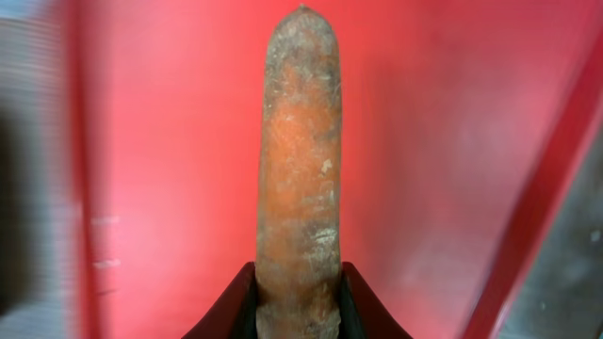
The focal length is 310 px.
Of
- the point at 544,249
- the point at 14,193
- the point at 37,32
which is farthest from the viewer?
the point at 544,249

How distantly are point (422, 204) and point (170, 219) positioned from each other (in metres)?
0.17

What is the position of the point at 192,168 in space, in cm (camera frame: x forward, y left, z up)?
(18.7, 6.7, 0.2)

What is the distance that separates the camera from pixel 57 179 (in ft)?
0.62

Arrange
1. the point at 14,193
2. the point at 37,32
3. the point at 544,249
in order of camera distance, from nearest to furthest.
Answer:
the point at 37,32
the point at 14,193
the point at 544,249

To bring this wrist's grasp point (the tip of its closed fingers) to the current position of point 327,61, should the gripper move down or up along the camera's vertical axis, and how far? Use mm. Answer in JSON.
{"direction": "up", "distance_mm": 63}

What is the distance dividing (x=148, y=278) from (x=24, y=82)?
0.458 feet

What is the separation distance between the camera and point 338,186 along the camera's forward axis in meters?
0.08

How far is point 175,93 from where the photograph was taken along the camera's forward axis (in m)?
0.17

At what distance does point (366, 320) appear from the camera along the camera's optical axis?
61mm

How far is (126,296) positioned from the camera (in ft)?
0.70

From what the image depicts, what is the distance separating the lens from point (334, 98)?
0.275 feet

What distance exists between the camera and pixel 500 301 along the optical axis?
230 mm

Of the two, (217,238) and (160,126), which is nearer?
(160,126)

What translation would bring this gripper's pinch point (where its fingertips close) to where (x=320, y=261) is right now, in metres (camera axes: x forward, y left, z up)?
(-0.018, -0.006, 0.011)

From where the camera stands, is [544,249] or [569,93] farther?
[544,249]

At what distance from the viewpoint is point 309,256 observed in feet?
0.25

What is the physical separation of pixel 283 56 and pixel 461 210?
0.17 meters

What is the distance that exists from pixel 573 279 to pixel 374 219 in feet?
0.55

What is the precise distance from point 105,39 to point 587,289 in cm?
37.0

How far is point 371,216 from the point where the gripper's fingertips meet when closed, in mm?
117

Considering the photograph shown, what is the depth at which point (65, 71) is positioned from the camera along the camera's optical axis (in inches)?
6.66

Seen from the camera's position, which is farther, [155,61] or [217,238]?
[217,238]

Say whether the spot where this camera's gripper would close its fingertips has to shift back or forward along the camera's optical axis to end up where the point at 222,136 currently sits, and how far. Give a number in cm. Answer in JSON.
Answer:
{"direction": "forward", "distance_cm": 8.6}

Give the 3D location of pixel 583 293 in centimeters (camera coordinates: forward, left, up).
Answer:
(23.4, -21.8, -9.5)

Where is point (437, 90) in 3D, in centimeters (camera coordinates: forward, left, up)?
(17.8, -7.9, 4.7)

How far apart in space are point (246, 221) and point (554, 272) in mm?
231
